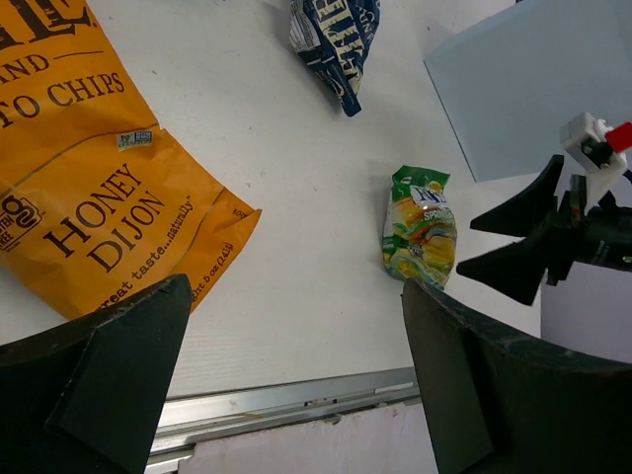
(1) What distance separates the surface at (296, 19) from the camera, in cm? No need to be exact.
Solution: Around 37 cm
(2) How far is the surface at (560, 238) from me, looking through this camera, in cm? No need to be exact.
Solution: Around 34 cm
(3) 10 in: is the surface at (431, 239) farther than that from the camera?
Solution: Yes
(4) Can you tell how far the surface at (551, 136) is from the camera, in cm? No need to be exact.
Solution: Around 51 cm
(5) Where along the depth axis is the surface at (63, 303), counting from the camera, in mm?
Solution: Around 236 mm
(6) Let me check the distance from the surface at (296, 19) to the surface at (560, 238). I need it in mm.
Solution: Around 319 mm
